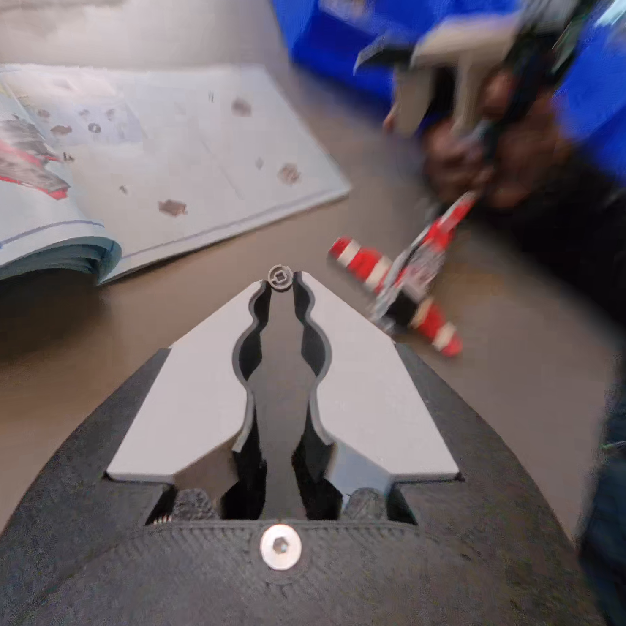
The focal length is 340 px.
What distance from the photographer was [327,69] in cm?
31.6

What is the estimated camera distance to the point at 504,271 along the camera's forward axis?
0.342m

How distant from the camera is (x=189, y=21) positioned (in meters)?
0.256

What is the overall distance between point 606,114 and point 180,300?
56.6 cm

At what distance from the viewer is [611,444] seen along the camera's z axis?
29.0cm

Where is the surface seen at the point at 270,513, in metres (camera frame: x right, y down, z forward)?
(-0.020, 0.089, 0.147)

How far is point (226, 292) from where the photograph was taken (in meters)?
0.180

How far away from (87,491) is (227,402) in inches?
1.21

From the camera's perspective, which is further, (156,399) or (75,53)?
(75,53)

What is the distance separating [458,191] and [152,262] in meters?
0.269

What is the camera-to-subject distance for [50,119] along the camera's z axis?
16.1 centimetres

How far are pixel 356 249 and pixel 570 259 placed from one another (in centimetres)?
25.5

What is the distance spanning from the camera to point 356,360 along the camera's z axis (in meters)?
0.092

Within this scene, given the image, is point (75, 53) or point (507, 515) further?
point (75, 53)

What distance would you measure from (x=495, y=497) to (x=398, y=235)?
9.38 inches

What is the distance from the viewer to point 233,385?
0.266 ft

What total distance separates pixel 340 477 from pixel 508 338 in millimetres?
277

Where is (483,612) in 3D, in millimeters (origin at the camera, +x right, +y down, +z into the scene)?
(22, 39, 46)

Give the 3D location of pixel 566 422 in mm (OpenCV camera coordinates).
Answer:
(200, 89, 295)

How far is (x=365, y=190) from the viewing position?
28.1cm
